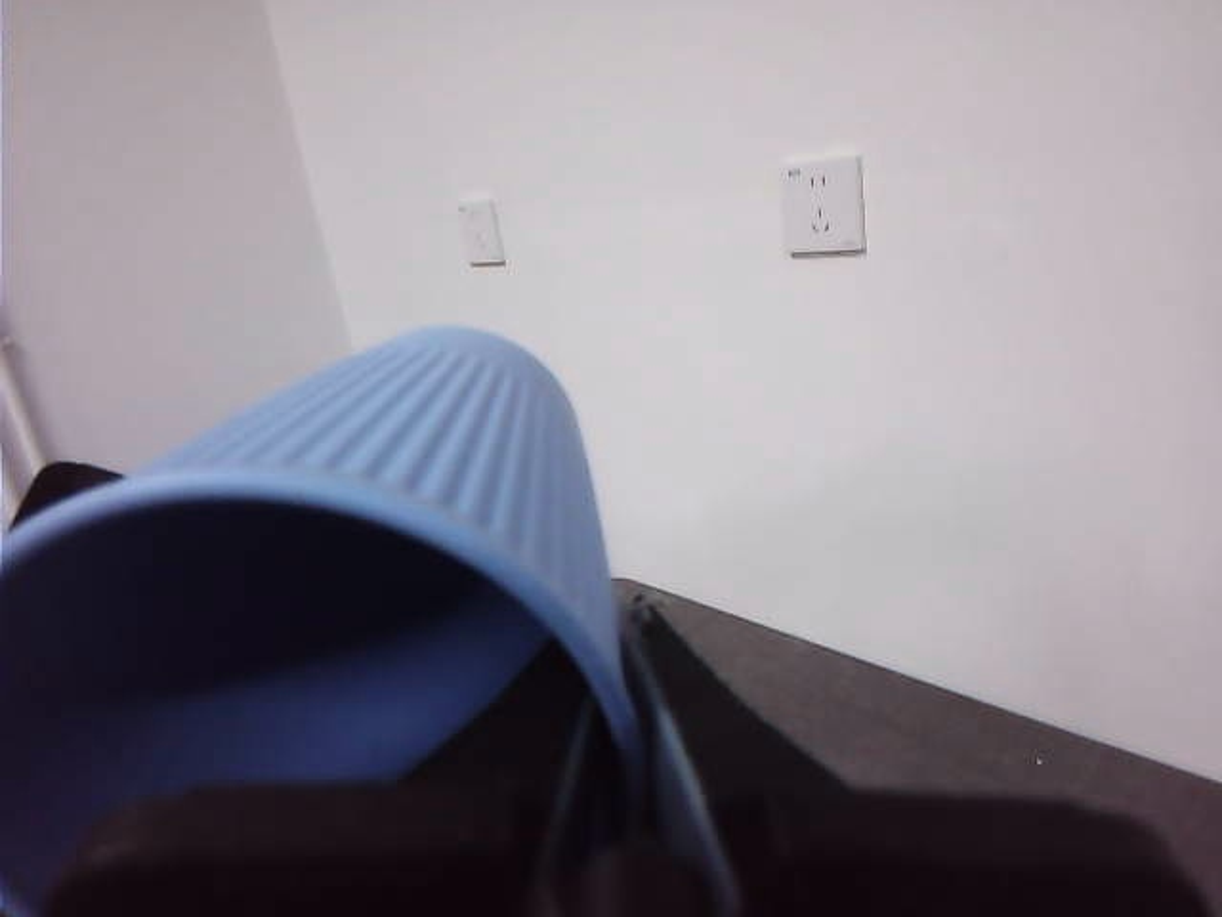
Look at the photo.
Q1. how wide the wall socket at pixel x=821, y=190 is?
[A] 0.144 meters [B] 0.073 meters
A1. B

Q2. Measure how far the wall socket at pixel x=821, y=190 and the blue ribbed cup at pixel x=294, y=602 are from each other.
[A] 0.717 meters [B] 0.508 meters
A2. A

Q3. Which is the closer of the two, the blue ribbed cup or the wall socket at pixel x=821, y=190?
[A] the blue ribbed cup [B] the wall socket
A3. A

